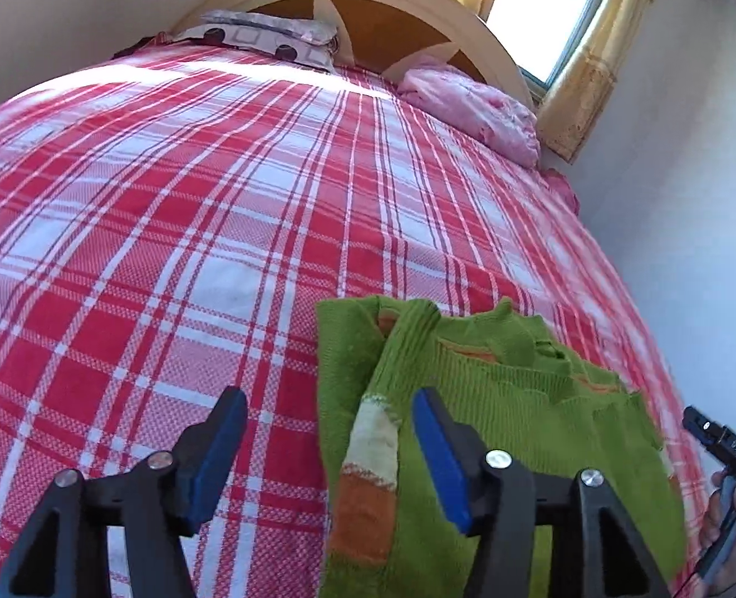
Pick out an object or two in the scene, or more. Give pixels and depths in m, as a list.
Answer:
- wooden headboard [383, 15]: 1.097 m
- patterned pillow [266, 37]: 0.911 m
- bundled pink quilt [477, 104]: 1.053 m
- small green knit sweater [533, 416]: 0.231 m

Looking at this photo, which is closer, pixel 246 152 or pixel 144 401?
pixel 144 401

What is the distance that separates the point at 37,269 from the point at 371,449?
0.801 feet

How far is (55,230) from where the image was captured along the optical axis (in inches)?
6.87

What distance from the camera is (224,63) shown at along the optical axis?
691mm

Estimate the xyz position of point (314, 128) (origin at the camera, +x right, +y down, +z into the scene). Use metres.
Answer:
(-0.080, -0.277, 0.498)

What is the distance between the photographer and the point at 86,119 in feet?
0.955

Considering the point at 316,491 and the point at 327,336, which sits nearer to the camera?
the point at 316,491

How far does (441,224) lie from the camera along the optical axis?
41.6cm

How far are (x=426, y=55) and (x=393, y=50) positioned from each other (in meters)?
0.145

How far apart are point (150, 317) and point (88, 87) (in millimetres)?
583

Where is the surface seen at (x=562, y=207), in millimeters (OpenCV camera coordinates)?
(629, -289, 939)

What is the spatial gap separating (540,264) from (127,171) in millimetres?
554

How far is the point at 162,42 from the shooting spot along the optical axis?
3.144 feet

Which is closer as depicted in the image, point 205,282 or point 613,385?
point 205,282

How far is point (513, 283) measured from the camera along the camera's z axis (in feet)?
1.220

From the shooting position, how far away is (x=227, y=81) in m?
0.574

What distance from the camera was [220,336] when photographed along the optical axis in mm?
188
